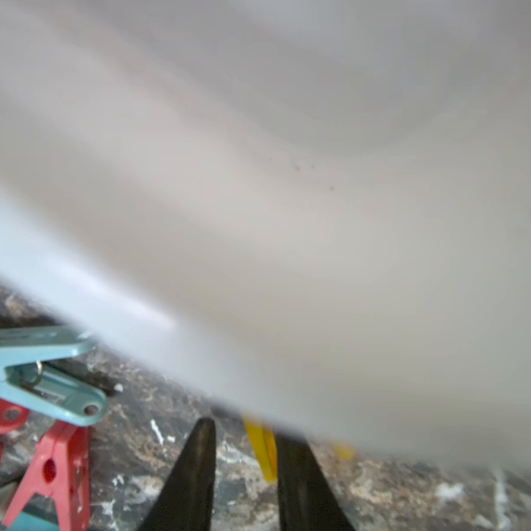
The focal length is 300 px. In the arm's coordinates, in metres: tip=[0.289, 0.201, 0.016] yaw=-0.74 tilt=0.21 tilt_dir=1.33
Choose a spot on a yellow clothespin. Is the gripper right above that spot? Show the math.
Yellow clothespin: at (262, 453)
Going straight down, the gripper lands at: (246, 433)
Offset right in the picture ≈ 0.006 m
Offset up in the picture ≈ -0.002 m
Picture right, in the arm's axes = (cos(yaw), sin(yaw)) = (cos(-0.74), sin(-0.74)) = (0.738, -0.674)
Picture up, in the arm's axes = (-sin(yaw), cos(yaw)) = (0.674, 0.738)
Move = offset right · picture right + offset up · picture up = 0.006 · (0.738, -0.674) + (-0.002) · (0.674, 0.738) = (0.003, -0.006) m
Target = tip + move = (0.289, 0.201) + (0.003, -0.006) = (0.292, 0.195) m
Distance to move = √(0.003² + (-0.006)²) = 0.007 m
Lined up (within 0.02 m)? 0.007 < 0.02, so yes
